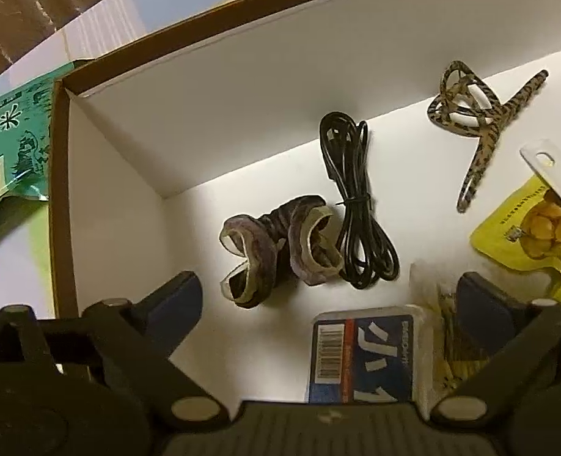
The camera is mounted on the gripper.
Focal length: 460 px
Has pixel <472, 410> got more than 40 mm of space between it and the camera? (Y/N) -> Y
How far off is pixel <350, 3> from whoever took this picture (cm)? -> Looks like 16.8 cm.
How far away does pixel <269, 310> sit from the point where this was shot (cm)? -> 22.1 cm or so.
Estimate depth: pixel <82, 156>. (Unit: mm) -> About 170 mm from the camera.
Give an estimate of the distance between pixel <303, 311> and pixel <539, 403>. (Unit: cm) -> About 16.3 cm apart.
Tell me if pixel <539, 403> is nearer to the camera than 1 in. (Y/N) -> N
